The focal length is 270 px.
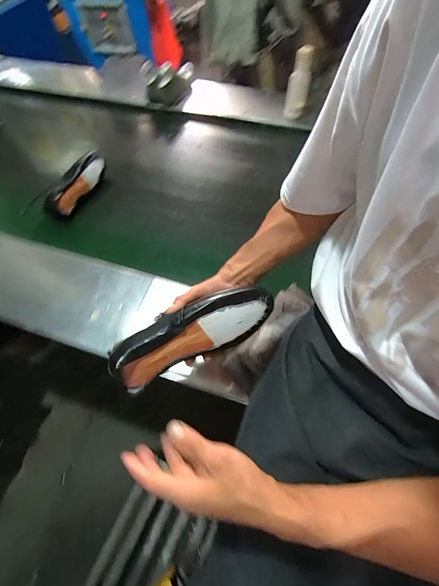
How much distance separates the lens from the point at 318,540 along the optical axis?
0.25 meters

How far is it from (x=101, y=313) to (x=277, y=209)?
1.596 feet

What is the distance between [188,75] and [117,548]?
5.822ft

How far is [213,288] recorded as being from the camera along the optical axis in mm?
456

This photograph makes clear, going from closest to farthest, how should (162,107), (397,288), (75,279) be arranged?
(397,288) → (75,279) → (162,107)

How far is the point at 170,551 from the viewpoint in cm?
81.4

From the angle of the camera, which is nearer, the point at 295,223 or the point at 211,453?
the point at 211,453

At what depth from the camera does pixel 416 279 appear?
25.0 cm

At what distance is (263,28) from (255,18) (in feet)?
0.17

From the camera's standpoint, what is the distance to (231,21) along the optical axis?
118.2 centimetres

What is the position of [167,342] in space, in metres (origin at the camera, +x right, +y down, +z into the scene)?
(-0.074, 0.070, 0.378)

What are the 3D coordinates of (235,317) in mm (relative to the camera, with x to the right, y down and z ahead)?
(24, 36, 397)

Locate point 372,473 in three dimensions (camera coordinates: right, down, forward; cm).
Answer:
(20.4, 24.1, 35.6)

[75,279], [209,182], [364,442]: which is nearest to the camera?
[364,442]

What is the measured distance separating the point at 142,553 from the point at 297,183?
43.55 inches

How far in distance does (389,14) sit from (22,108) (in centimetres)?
149.0

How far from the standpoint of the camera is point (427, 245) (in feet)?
0.74

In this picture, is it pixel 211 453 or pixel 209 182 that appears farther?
pixel 209 182

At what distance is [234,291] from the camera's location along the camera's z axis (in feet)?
1.31

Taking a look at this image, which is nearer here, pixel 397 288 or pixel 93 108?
pixel 397 288

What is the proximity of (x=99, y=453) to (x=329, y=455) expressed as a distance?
50.95 inches

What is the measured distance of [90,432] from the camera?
129.2 cm

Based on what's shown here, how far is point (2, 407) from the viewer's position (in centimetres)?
113.5
